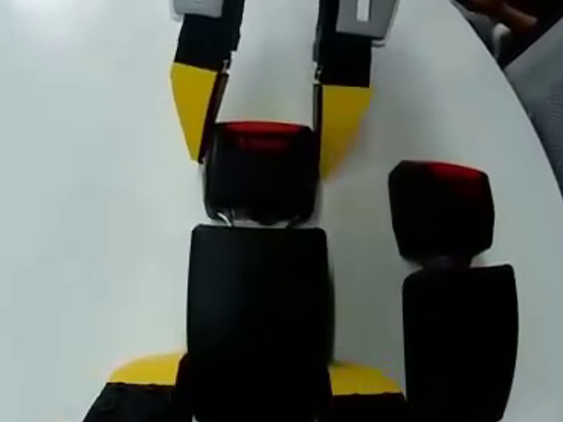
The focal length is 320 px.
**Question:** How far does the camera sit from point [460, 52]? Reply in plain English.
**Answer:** In camera coordinates, point [460, 52] has a depth of 24.2 cm.

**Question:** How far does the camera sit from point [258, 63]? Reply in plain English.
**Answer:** In camera coordinates, point [258, 63] has a depth of 20.2 cm.

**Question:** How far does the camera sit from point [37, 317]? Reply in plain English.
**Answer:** In camera coordinates, point [37, 317] has a depth of 12.1 cm.

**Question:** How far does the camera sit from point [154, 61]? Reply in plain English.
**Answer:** In camera coordinates, point [154, 61] has a depth of 19.6 cm.

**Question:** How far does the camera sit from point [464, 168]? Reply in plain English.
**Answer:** In camera coordinates, point [464, 168] has a depth of 14.7 cm.

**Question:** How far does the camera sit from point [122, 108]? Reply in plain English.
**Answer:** In camera coordinates, point [122, 108] has a depth of 17.6 cm.

